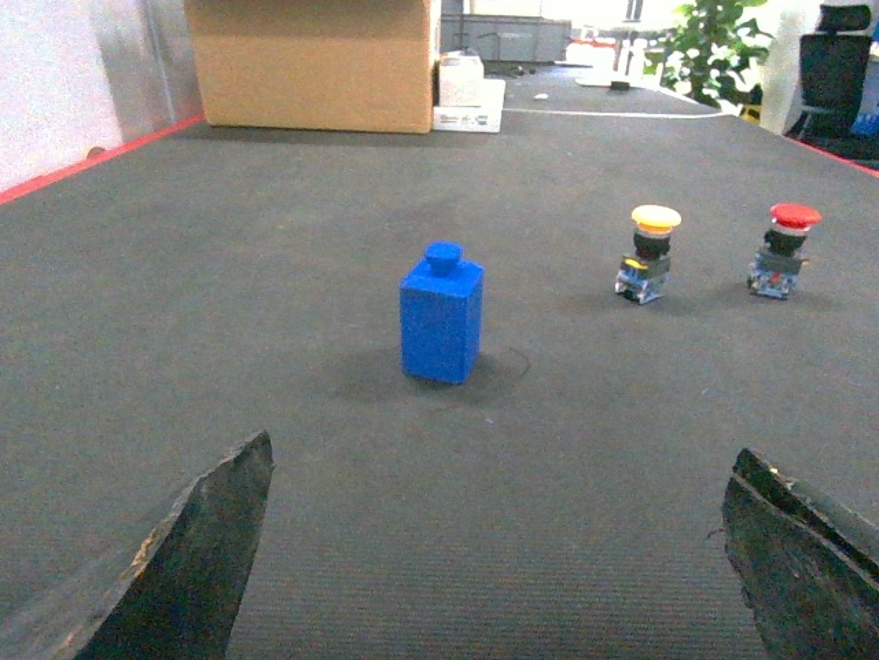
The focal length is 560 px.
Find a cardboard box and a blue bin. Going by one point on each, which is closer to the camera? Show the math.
Cardboard box: pixel (464, 120), depth ≈ 116.1 cm
Blue bin: pixel (441, 294), depth ≈ 35.2 cm
Compare the depths: 35.2 < 116.1
Closer to the camera: blue bin
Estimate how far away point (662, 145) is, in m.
1.120
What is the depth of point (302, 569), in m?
0.268
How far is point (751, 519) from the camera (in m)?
0.092
